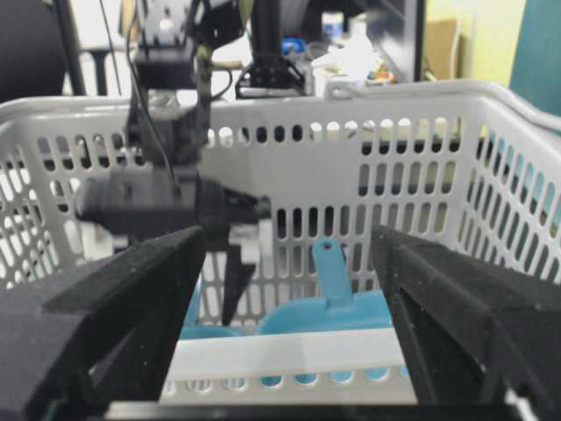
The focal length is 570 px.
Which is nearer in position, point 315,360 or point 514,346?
point 514,346

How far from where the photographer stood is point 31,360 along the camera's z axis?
8.0 centimetres

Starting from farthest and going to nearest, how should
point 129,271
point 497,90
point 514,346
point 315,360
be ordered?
point 497,90 > point 315,360 > point 129,271 > point 514,346

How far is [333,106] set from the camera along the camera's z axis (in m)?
0.457

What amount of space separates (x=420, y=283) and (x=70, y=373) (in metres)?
0.068

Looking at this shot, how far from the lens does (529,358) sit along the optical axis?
7.8cm

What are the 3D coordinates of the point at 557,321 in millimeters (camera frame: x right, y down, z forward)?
(40, 15, 82)

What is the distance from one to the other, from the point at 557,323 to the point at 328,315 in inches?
14.15

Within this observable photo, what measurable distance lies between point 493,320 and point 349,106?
15.36 inches

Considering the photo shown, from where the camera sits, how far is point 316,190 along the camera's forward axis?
1.626 feet

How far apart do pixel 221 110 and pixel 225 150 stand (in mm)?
34

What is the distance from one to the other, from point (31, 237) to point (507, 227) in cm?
38.3

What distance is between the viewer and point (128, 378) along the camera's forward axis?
0.389 feet

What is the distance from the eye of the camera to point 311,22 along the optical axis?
1494mm

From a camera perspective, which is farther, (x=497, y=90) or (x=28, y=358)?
(x=497, y=90)

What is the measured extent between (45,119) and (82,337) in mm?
415

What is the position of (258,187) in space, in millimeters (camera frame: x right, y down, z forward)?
(-16, -27, 493)

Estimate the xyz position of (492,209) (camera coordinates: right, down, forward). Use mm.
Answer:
(171, -8, 453)

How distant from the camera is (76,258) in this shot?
52.7 cm

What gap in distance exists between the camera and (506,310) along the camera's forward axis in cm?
8.6

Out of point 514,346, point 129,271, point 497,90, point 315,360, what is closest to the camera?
point 514,346

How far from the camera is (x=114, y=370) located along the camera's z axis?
11.8 cm

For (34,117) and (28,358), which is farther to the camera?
(34,117)
